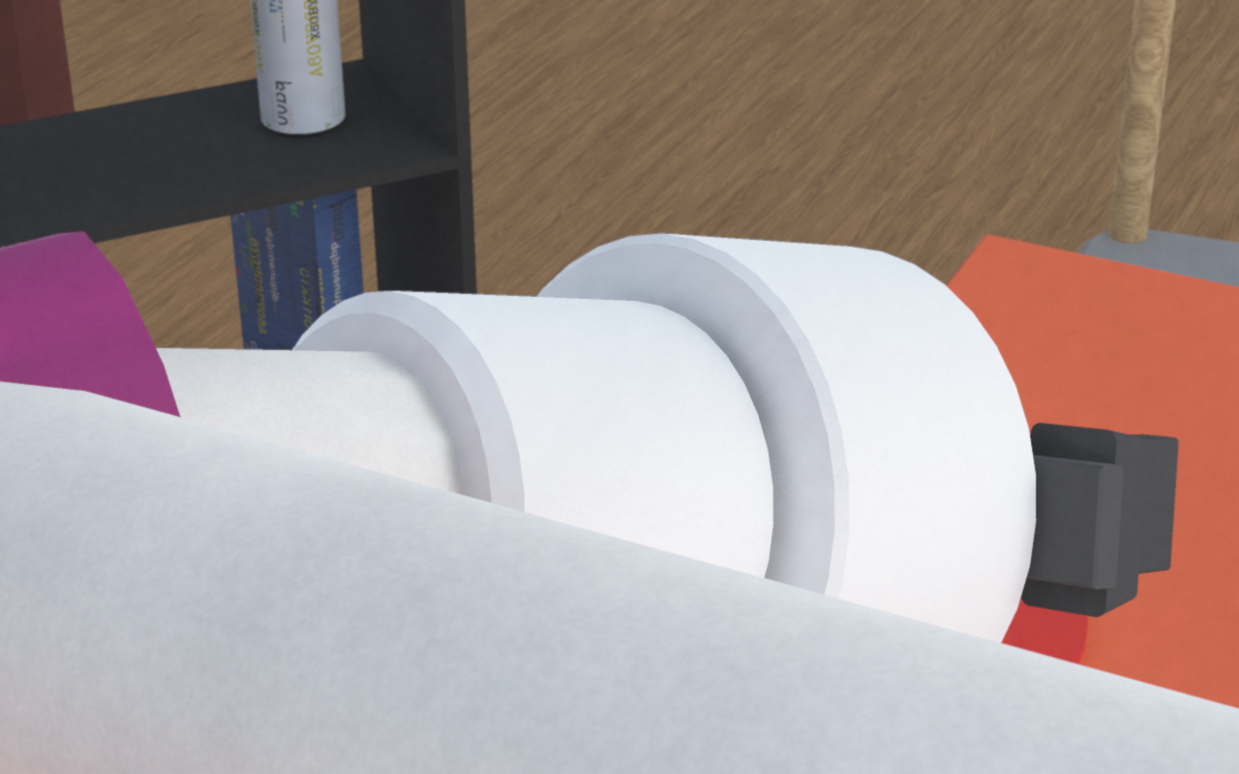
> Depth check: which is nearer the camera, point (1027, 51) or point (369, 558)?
point (369, 558)
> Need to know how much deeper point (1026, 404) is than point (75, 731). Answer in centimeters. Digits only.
56.3
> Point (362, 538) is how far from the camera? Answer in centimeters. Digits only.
20.6
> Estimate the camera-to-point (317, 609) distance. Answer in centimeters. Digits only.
20.1
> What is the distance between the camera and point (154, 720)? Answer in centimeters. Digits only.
20.6
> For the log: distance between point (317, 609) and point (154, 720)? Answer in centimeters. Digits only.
1.9
